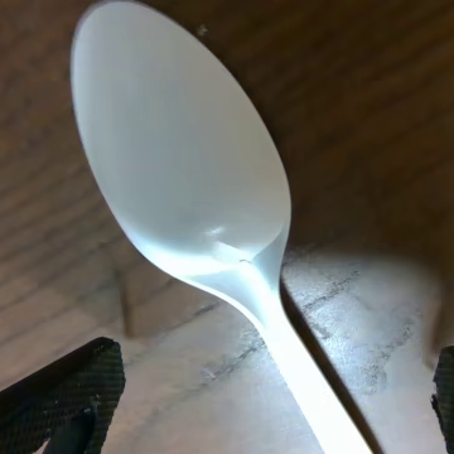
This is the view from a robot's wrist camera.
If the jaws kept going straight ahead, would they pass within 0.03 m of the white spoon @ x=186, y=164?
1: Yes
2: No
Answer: 2: No
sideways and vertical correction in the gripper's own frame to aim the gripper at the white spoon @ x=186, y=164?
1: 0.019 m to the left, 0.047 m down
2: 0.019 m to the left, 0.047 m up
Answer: 2: 0.019 m to the left, 0.047 m up
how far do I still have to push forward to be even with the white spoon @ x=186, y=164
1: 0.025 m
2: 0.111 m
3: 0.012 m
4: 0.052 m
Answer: 3: 0.012 m
